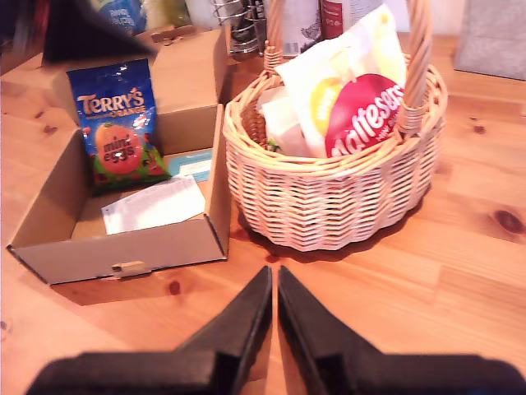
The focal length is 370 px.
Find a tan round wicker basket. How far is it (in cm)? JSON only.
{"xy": [309, 203], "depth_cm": 30.4}
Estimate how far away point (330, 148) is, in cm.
30.5
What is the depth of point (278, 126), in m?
0.33
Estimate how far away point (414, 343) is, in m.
0.29
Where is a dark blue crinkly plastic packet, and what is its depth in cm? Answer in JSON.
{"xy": [112, 95], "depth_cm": 46.7}
